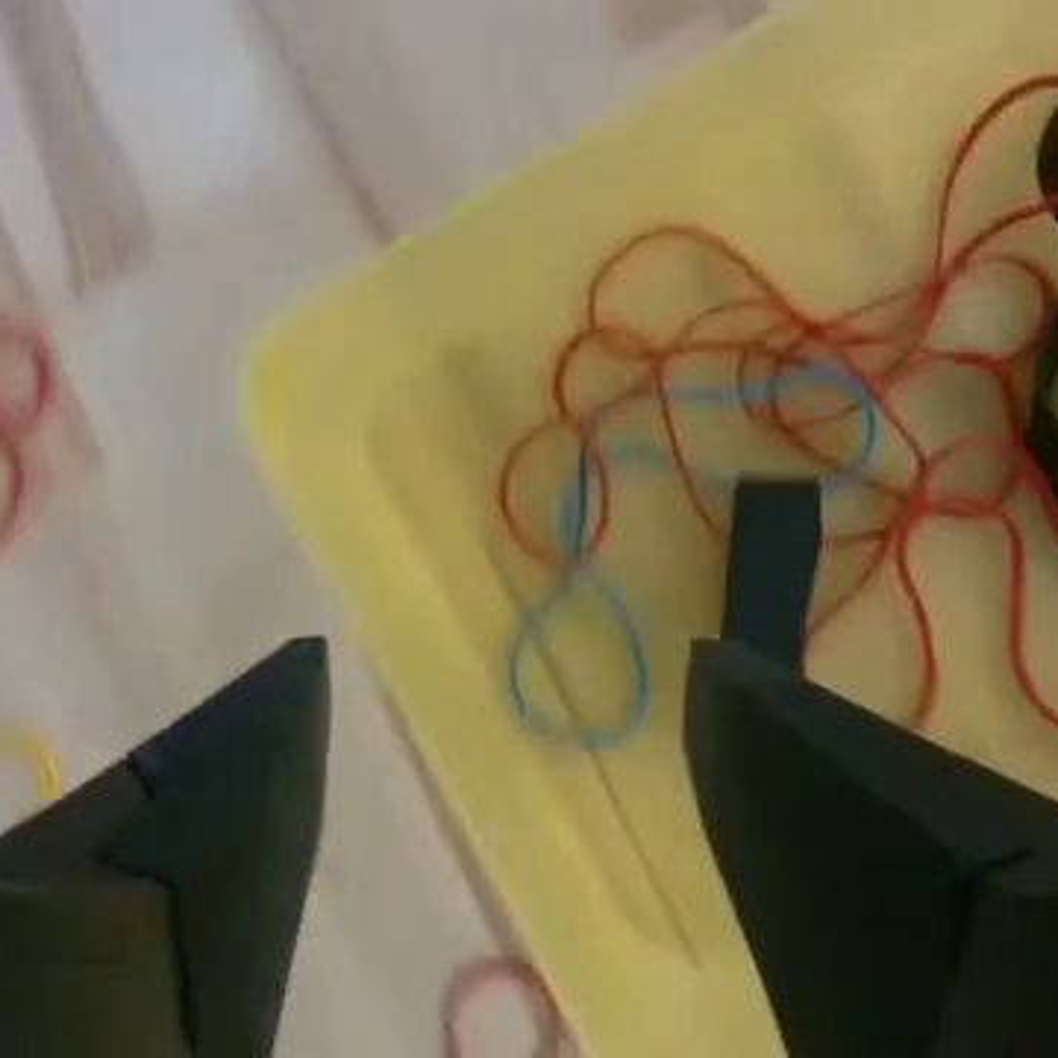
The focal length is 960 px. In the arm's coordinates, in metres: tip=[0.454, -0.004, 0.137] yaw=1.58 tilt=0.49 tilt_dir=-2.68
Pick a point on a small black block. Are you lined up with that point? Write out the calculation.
Small black block: pixel (765, 559)
Spot straight below the gripper: (603, 645)
Gap right in the picture ~ 0.039 m
Gap up in the picture ~ 0.021 m
Picture right, in the arm's axes = (cos(yaw), sin(yaw)) = (cos(1.58), sin(1.58)) = (-0.009, 1.000)
Picture up, in the arm's axes = (-sin(yaw), cos(yaw)) = (-1.000, -0.009)
Move = gap right * picture right + gap up * picture up = 0.039 * (-0.009, 1.000) + 0.021 * (-1.000, -0.009) = (-0.021, 0.039) m
New position = tip + move = (0.454, -0.004) + (-0.021, 0.039) = (0.433, 0.035) m
Length of the move = sqrt((-0.021)**2 + 0.039**2) = 0.044 m
Lined up (within 0.02 m)? 0.044 >= 0.02, so no
